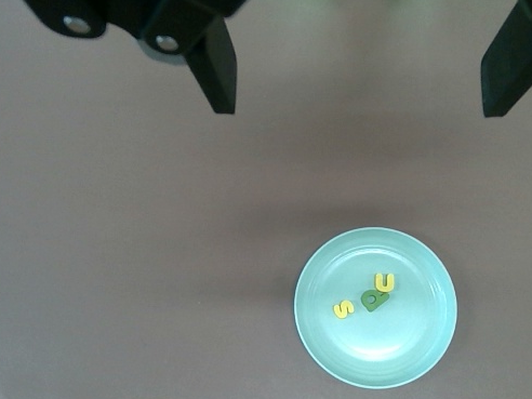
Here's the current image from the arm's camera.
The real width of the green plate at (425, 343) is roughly 0.20 metres.
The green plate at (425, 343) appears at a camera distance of 0.52 metres.
